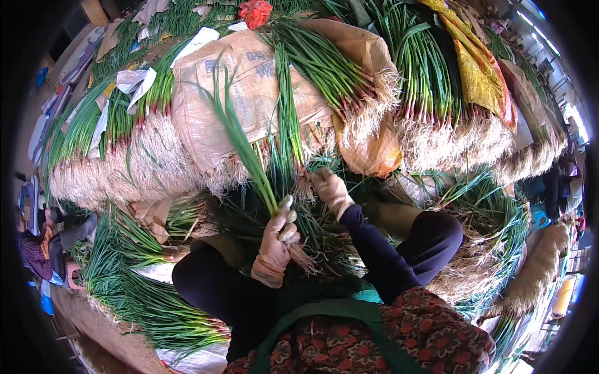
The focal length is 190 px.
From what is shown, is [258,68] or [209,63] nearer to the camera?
[209,63]

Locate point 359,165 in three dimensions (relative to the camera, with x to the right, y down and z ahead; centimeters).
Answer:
(17.3, -7.2, 60.1)

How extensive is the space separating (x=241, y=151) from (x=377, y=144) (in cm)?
37.9

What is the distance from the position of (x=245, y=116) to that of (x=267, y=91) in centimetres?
10.9

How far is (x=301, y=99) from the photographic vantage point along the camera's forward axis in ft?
1.831

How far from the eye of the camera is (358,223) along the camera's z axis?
40.0cm

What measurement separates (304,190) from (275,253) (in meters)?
0.236

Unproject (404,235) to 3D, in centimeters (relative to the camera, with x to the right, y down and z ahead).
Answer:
(28.2, 14.0, 49.1)

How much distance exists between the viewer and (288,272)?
0.581 m

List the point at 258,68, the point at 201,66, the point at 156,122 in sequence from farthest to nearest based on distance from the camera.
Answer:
the point at 258,68, the point at 201,66, the point at 156,122

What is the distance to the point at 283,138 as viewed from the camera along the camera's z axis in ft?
1.743

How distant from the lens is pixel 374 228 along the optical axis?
0.385 meters

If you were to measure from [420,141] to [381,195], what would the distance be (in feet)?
1.025

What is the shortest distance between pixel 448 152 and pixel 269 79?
0.591 metres

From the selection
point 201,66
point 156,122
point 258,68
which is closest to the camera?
point 156,122

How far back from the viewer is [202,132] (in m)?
0.439

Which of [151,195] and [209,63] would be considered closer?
[209,63]

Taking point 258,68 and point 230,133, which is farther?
point 258,68

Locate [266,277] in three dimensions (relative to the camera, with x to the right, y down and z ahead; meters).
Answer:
(-0.078, 0.174, 0.338)

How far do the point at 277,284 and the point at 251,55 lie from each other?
27.81 inches

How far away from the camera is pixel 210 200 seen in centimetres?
64.9

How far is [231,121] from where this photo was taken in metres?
0.467

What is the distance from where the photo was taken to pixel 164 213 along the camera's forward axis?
0.601 meters
